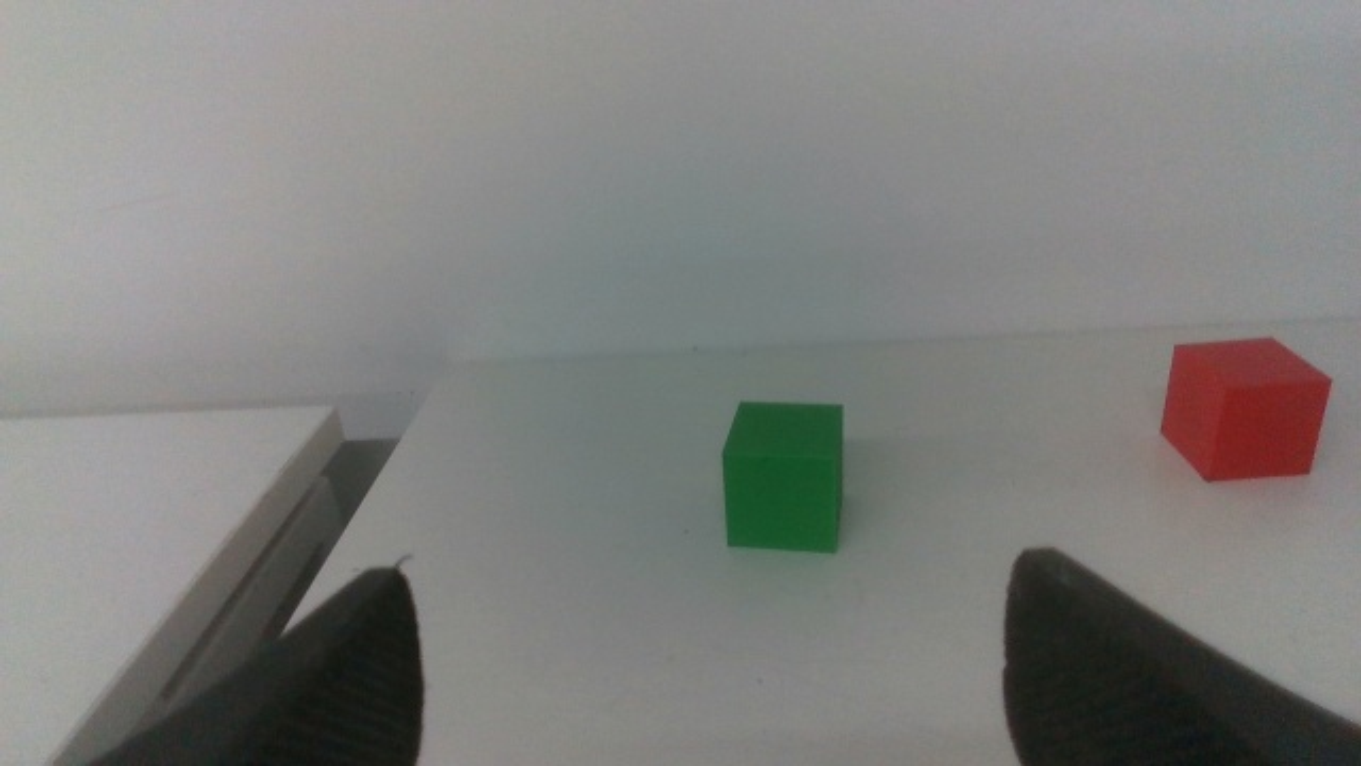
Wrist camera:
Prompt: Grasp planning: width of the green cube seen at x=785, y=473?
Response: 5.2 cm

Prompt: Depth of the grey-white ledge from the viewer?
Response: 51.4 cm

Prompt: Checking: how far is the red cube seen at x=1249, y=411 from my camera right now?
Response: 45.7 cm

